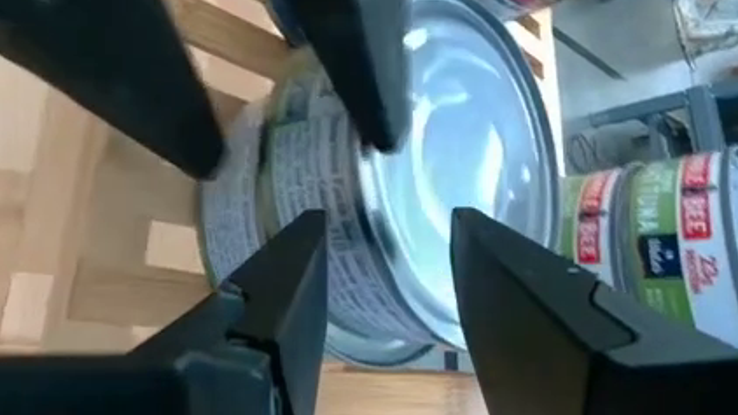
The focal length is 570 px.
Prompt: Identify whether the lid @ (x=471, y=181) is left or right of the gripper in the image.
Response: right

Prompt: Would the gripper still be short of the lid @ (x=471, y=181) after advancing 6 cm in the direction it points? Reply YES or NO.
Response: NO

